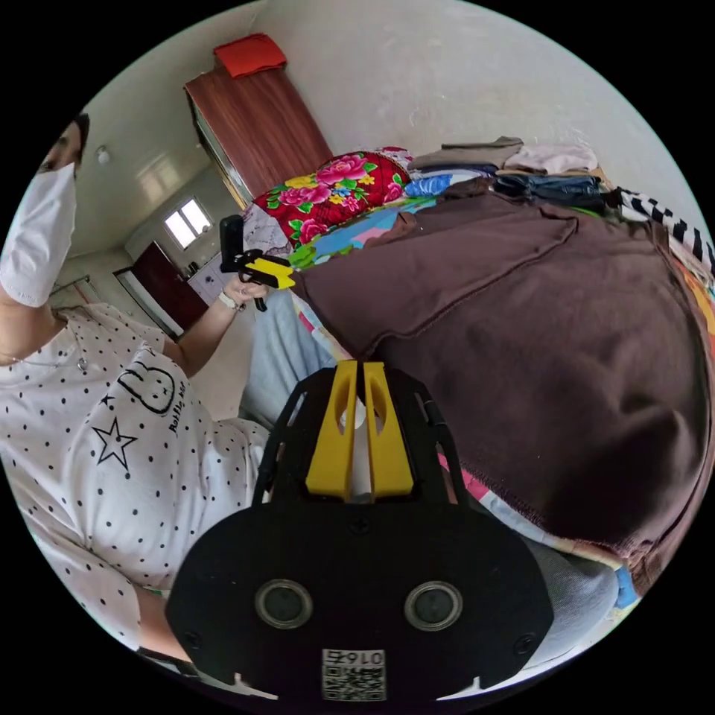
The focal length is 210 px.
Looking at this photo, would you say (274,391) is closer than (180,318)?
Yes

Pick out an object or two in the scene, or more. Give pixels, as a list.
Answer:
- brown shirt (536,328)

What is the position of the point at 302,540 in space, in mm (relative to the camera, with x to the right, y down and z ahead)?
(-15, 44, 41)

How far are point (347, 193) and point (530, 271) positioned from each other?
112.1 centimetres

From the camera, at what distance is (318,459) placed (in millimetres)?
68

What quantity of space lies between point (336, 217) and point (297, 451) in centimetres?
118.0

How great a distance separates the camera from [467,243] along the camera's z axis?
34.1cm

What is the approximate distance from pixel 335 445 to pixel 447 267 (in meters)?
0.349

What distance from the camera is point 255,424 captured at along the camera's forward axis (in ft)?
1.634

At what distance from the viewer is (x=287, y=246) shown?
2.923 feet

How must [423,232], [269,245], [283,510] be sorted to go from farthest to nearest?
[269,245], [423,232], [283,510]

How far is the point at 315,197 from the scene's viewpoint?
927mm

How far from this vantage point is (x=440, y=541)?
40 mm

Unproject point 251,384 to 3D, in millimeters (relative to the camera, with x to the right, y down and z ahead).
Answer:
(-338, 60, 597)

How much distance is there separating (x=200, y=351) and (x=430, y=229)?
0.677 metres

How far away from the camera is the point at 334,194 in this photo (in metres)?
0.934

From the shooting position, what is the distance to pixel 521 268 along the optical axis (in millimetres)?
248

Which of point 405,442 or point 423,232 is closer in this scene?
point 405,442
